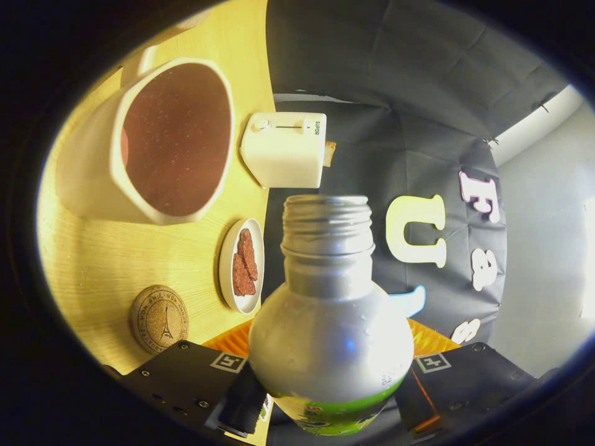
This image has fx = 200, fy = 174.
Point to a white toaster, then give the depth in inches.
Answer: 286,150, 13.2 inches
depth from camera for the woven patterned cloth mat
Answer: This photo doesn't show any woven patterned cloth mat.
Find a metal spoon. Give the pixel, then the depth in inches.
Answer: I'd need a view that shows the metal spoon, and this one doesn't.
